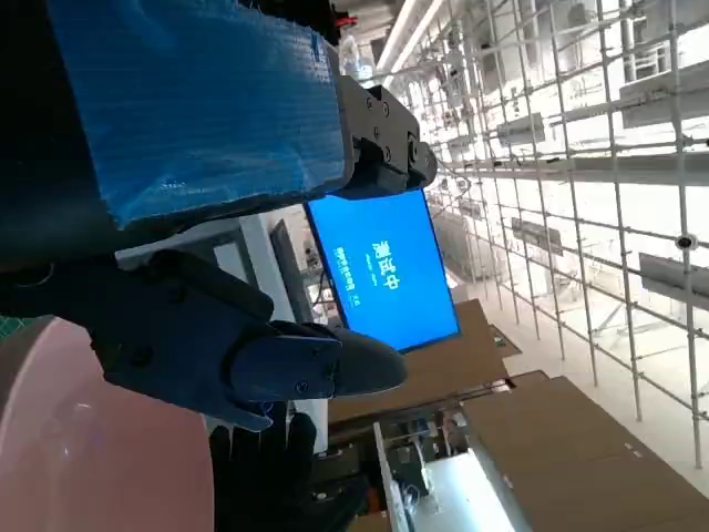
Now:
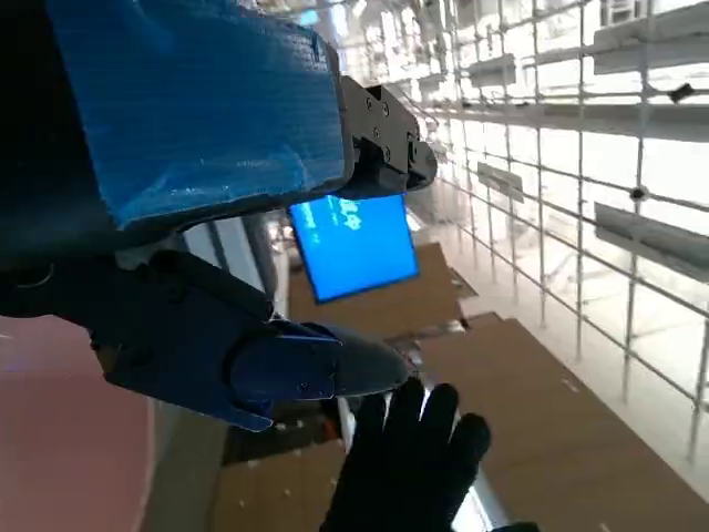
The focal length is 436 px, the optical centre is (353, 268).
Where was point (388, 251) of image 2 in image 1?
[428, 309]
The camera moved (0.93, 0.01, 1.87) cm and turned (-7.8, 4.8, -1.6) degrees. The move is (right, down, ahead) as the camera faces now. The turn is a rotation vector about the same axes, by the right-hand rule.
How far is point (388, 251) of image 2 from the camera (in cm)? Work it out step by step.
Match in image 1: (428, 309)
Lens distortion: small
Without the rotation = (428, 309) rotated by (7.8, -4.8, 1.6) degrees = (390, 251)
Disparity in x = 390 - 388 = 2 px, too small to triangulate
Depth ≈ 133.4 cm
